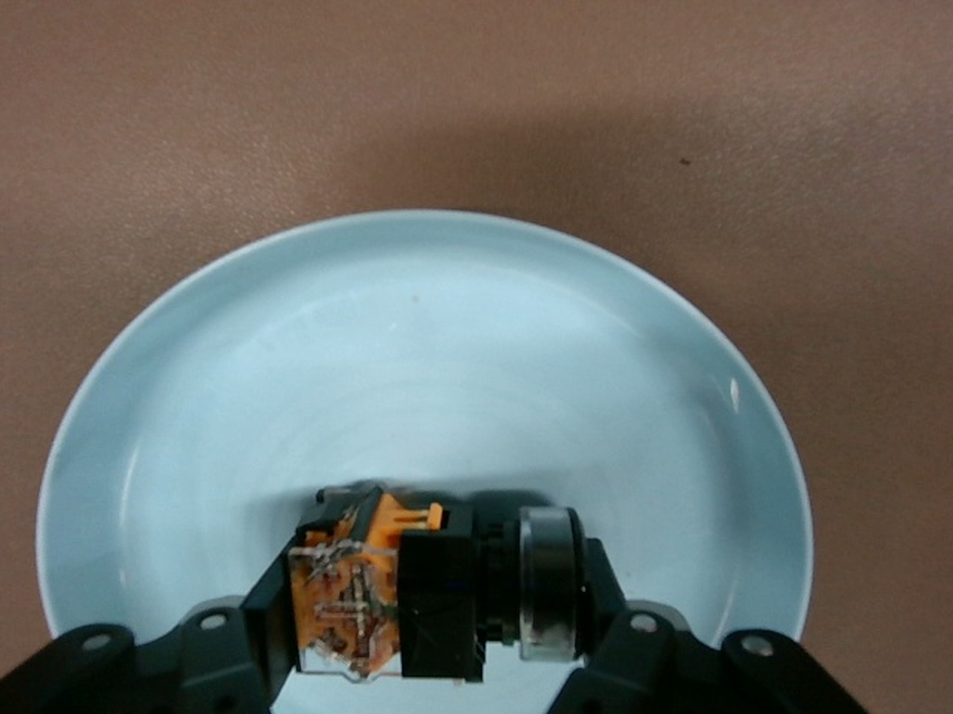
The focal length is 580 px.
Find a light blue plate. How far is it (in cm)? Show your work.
Pixel: (465, 353)
Edges: (62, 425), (784, 427)
Apparent span = sqrt((784 - 62)^2 + (427 - 425)^2) = 722 px
Actual span ≈ 16.1 cm
Distance = focal length * actual span / apparent span = 580 * 16.1 / 722 = 12.9 cm
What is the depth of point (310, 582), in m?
0.12
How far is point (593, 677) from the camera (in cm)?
8.9
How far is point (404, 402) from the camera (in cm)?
14.3
